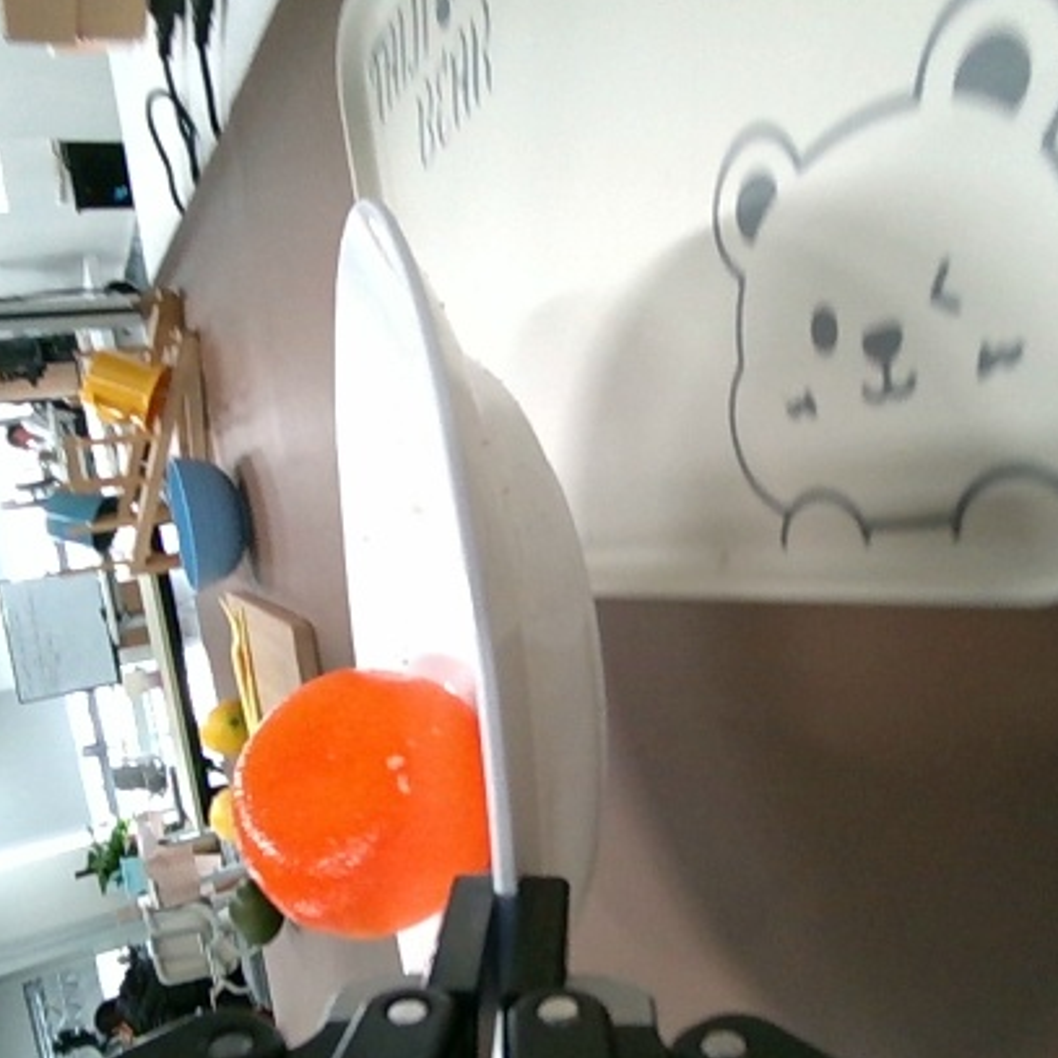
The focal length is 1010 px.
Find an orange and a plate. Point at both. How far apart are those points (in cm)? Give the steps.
Orange: pixel (362, 799), depth ≈ 24.8 cm
Plate: pixel (500, 622), depth ≈ 16.5 cm
Difference across the image ≈ 6.3 cm
Depth difference = 24.8 - 16.5 = 8.3 cm
Distance = √(difference across the image² + depth difference²) = √(6.3² + 8.3²) = 10.4 cm
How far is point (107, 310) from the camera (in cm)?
131.8
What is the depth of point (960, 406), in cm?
19.1
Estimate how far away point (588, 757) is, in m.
0.188
